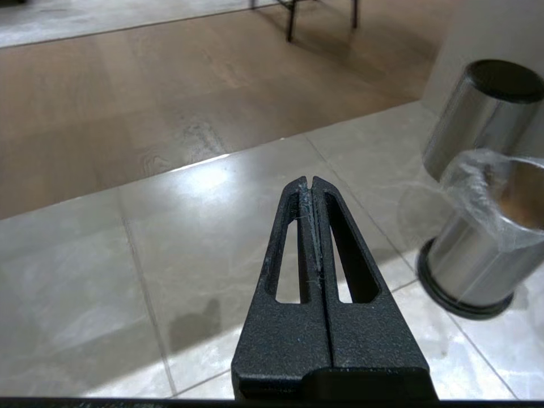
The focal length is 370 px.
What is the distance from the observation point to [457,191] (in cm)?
71.2

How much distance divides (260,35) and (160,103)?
700mm

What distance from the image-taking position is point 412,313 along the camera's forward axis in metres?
0.846

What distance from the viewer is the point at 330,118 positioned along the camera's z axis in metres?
1.358

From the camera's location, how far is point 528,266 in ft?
2.281

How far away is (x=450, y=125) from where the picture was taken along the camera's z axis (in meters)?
1.032

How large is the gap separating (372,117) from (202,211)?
0.733 m

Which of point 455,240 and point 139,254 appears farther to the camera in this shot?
point 139,254

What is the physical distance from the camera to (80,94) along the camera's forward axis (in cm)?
140.4

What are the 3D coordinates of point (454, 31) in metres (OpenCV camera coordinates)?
(0.570, -0.539, 1.153)

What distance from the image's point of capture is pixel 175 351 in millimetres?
771

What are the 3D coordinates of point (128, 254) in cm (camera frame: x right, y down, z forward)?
(-35.7, 12.6, 92.9)

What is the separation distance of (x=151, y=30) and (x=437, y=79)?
1315mm

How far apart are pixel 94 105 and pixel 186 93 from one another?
13.04 inches

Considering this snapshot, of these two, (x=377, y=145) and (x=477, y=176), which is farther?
(x=377, y=145)

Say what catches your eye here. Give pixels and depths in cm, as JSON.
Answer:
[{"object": "tiled floor", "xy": [85, 317], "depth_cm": 81.4}, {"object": "bin", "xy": [498, 238], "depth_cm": 61.6}]

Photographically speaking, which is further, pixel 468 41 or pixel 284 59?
pixel 284 59

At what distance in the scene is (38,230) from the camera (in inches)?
38.17
